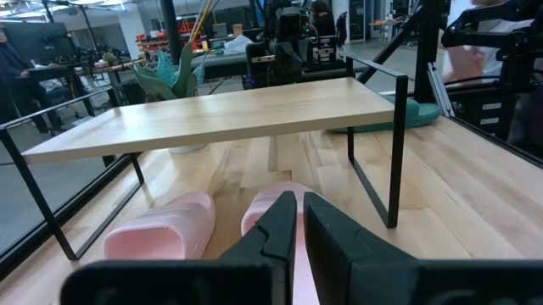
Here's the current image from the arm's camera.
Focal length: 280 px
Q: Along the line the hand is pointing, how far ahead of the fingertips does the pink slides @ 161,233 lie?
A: Looking down the gripper's axis, the fingertips are behind the pink slides @ 161,233 by 0.203 metres.
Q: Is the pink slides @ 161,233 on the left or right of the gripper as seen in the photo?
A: The side of the gripper that the pink slides @ 161,233 is on is the left.
